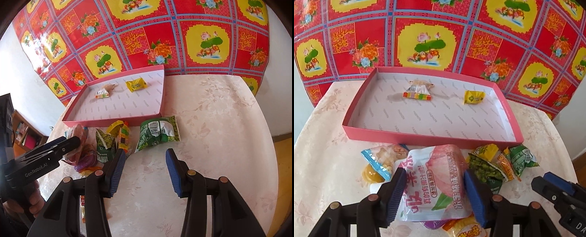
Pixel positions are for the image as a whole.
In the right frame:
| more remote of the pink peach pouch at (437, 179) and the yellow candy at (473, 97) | The yellow candy. |
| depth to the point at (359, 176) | 139 mm. |
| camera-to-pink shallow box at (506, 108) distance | 257 mm. |
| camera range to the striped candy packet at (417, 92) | 247 mm. |
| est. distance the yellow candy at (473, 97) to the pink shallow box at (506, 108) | 75 mm. |
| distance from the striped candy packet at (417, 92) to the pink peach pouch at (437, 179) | 177 mm. |
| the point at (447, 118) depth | 234 mm. |
